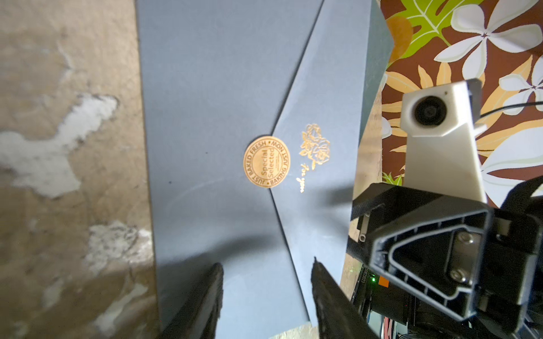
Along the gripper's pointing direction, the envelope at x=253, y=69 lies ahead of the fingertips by 4 cm.
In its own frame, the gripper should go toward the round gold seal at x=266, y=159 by 0 cm to the left and 4 cm up.
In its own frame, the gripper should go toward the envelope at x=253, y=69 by 1 cm to the left and 9 cm up.
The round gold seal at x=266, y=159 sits 10 cm from the camera.
